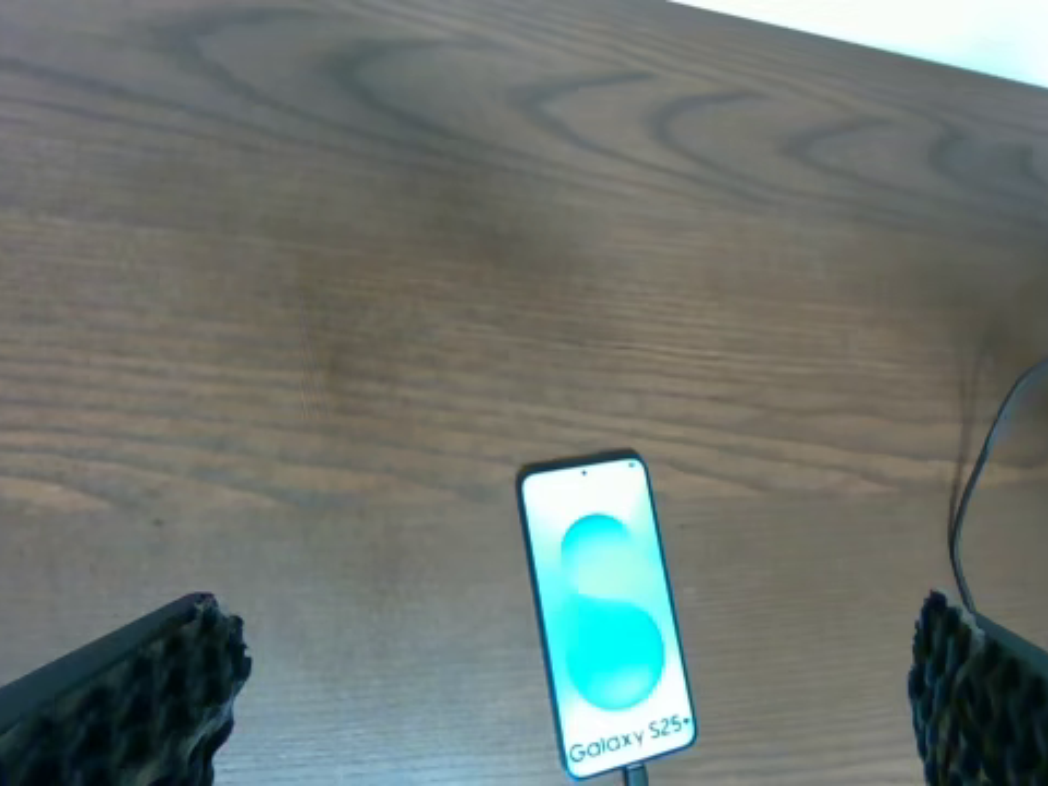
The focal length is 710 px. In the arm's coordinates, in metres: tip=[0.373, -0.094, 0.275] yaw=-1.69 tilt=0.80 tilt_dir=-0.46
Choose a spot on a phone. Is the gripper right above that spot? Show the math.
Phone: at (605, 603)
Spot straight below the gripper: (390, 613)
Offset right in the picture ~ 0.110 m
Offset up in the picture ~ 0.006 m
Picture right, in the arm's axes = (cos(yaw), sin(yaw)) = (cos(-1.69), sin(-1.69)) = (-0.119, -0.993)
Picture up, in the arm's axes = (-sin(yaw), cos(yaw)) = (0.993, -0.119)
Move = offset right * picture right + offset up * picture up = 0.110 * (-0.119, -0.993) + 0.006 * (0.993, -0.119) = (-0.007, -0.110) m
Goal = tip + move = (0.373, -0.094) + (-0.007, -0.110) = (0.366, -0.204) m
Length of the move = sqrt((-0.007)**2 + (-0.110)**2) = 0.110 m
Lined up (within 0.02 m)? 0.110 >= 0.02, so no
